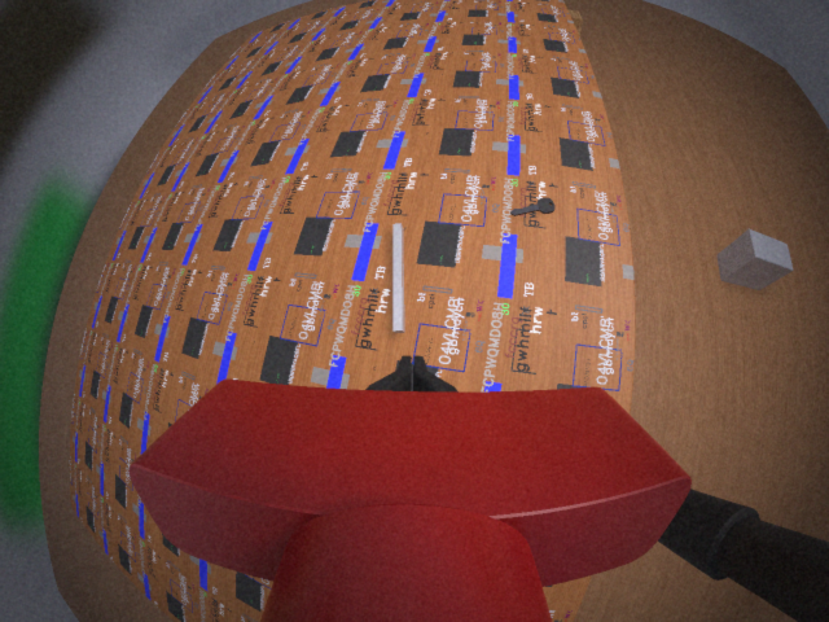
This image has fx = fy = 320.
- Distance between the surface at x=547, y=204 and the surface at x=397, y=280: 7.3 inches
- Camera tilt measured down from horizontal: 70°
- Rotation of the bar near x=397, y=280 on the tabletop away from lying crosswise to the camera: 89°
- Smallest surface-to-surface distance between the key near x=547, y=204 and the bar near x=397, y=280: 4.7 inches
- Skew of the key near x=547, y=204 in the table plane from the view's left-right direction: 12°
